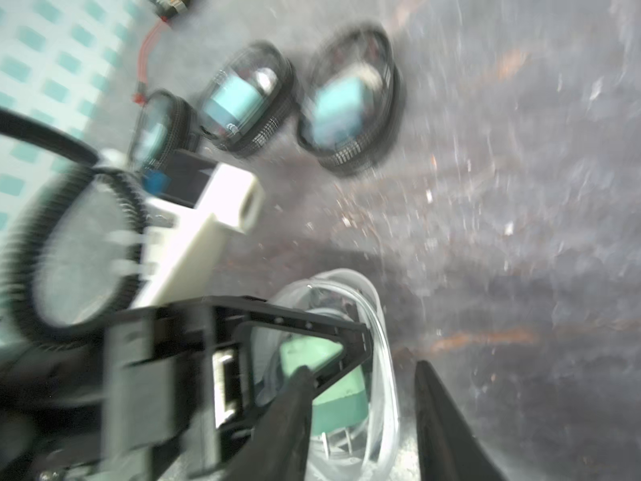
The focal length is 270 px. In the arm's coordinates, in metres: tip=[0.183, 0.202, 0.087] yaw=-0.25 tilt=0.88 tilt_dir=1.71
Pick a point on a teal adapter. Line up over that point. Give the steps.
Teal adapter: at (339, 396)
Spot straight below the gripper: (415, 365)
Error right in the picture ~ -0.030 m
Error up in the picture ~ -0.012 m
Picture right, in the arm's axes = (cos(yaw), sin(yaw)) = (cos(-0.25), sin(-0.25)) = (0.969, -0.247)
Picture up, in the arm's axes = (-sin(yaw), cos(yaw)) = (0.247, 0.969)
Move = error right * picture right + error up * picture up = -0.030 * (0.969, -0.247) + (-0.012) * (0.247, 0.969) = (-0.032, -0.004) m
New position = tip + move = (0.183, 0.202) + (-0.032, -0.004) = (0.151, 0.198) m
Length of the move = sqrt((-0.032)**2 + (-0.004)**2) = 0.032 m
Lined up already (within 0.02 m)? 0.032 >= 0.02, so no
